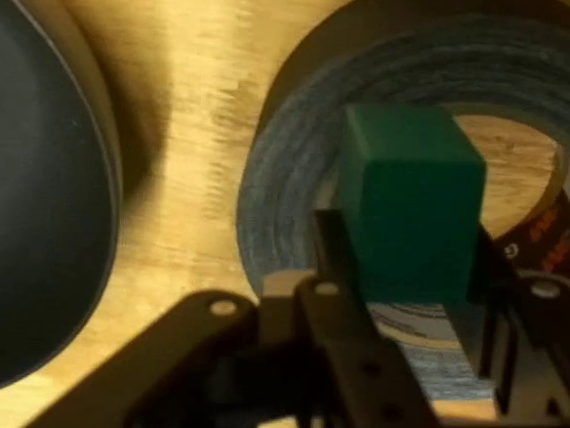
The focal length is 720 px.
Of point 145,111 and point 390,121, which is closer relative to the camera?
point 390,121

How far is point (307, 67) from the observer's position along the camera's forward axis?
19.6 centimetres

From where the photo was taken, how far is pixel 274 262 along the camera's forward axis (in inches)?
8.54

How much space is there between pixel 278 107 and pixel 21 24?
9.9 cm

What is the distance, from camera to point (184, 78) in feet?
0.791

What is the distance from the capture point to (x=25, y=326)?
24.2cm

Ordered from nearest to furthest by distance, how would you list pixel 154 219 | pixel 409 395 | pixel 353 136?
pixel 409 395 < pixel 353 136 < pixel 154 219

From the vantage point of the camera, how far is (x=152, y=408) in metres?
0.096

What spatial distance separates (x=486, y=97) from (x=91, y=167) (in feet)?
0.413

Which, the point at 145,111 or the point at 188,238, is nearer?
the point at 145,111

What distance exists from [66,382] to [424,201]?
235 millimetres

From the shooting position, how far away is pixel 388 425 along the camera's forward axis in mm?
87

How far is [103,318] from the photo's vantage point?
0.985 feet

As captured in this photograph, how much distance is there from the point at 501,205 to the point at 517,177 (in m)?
0.012

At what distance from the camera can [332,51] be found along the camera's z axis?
190mm

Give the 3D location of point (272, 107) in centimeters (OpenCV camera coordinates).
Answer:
(-0.4, -3.0, 20.3)

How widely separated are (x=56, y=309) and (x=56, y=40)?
9.6cm

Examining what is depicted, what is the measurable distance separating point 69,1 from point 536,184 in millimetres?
170

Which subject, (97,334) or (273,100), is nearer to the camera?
(273,100)

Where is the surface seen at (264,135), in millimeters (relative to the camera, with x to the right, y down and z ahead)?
(-6, -22, 196)

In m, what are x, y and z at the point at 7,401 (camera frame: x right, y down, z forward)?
(-0.127, 0.085, 0.331)

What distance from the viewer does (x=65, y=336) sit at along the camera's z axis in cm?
22.2

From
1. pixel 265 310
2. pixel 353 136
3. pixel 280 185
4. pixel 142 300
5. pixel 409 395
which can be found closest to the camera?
pixel 409 395
